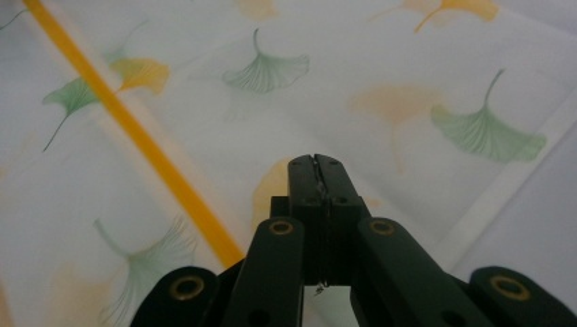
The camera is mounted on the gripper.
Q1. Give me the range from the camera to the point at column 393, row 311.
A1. 5.0 cm

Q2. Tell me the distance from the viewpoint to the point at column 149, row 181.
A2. 16.5 cm

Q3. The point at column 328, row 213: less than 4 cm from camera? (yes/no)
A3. No

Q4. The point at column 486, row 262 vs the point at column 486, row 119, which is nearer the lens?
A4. The point at column 486, row 262

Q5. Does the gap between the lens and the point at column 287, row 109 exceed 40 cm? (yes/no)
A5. No

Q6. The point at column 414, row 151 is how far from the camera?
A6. 15.5 cm

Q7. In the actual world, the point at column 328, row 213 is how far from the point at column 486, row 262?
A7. 10.2 cm

